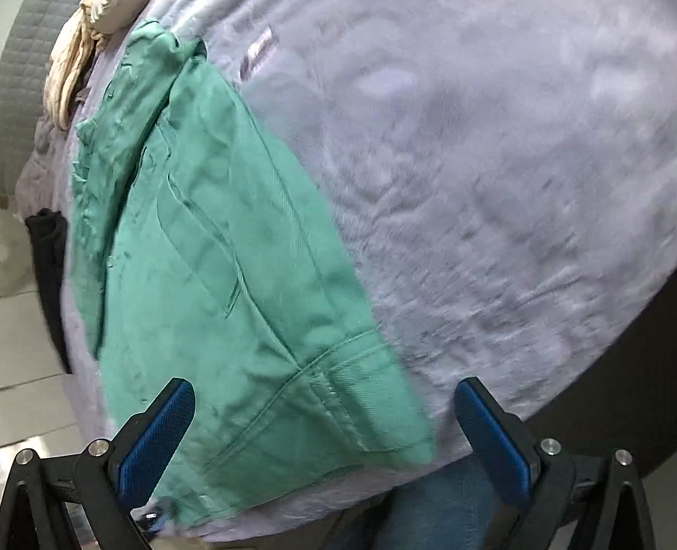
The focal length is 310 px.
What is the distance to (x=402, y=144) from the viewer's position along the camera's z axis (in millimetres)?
119

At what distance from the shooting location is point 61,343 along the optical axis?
1.887 feet

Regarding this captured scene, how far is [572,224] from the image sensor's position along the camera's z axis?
88mm

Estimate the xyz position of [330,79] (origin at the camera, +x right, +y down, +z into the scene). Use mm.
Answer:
(-3, -95, 131)

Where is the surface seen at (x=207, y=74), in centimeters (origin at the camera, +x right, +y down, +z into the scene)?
(-10.0, -16.1, 19.4)

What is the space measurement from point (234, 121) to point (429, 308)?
147 mm

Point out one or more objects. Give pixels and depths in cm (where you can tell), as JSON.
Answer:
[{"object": "jacket", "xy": [230, 292]}, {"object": "dark cloth", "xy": [49, 251]}, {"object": "blanket", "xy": [507, 176], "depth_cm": 9.9}, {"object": "cream padded garment", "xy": [95, 15]}]

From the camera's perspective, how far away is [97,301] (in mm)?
388

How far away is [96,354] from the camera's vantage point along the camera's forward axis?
42.5cm

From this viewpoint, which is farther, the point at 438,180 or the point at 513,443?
the point at 438,180

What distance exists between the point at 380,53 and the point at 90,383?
749mm

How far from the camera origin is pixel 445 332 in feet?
0.404

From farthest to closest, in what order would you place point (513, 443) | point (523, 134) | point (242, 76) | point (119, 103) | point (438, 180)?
point (119, 103) → point (242, 76) → point (438, 180) → point (523, 134) → point (513, 443)

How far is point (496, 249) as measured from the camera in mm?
108

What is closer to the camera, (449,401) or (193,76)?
(449,401)

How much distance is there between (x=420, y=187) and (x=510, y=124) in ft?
0.148

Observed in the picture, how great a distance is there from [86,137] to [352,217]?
523mm

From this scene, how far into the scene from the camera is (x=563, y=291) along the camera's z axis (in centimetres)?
9.5
